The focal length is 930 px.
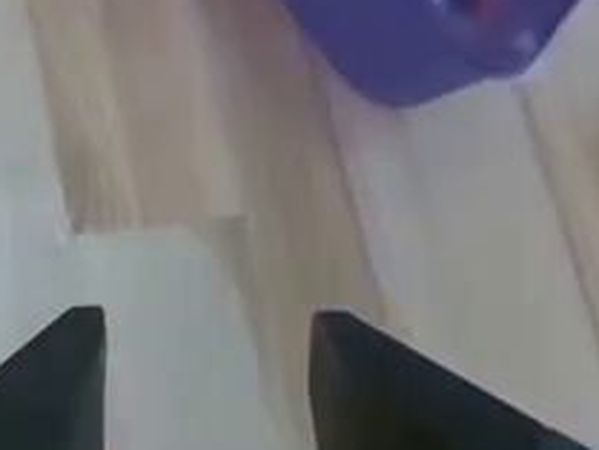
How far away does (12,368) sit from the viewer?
8.4cm

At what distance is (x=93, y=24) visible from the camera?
0.670 ft

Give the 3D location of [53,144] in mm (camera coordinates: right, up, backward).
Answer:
(-52, 17, -191)

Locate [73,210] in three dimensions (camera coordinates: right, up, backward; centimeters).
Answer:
(-4.8, 0.3, -19.0)

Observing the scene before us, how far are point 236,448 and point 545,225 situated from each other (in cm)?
12.8

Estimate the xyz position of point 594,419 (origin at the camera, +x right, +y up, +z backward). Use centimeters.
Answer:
(7.9, -5.4, -27.8)

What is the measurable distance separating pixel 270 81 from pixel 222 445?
0.294 ft

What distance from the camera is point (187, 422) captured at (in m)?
0.196

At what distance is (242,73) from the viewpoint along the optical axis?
0.228m

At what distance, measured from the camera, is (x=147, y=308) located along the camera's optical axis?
0.196 meters

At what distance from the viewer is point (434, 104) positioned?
0.270 metres

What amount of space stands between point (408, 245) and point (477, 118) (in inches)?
2.05

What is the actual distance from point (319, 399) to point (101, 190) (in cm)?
10.5

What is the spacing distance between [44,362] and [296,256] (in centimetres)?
14.1

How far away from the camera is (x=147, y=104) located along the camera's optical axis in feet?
0.685

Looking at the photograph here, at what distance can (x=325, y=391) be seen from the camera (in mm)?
102

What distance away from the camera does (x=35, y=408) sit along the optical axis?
76 mm
